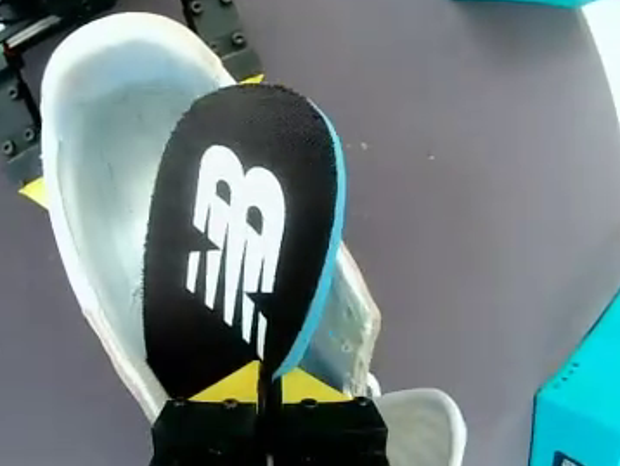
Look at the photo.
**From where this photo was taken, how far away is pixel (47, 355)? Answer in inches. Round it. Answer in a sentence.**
That's 7 in.

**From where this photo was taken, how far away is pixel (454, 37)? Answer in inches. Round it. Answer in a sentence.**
That's 10 in.

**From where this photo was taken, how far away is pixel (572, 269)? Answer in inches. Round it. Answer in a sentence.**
That's 13 in.

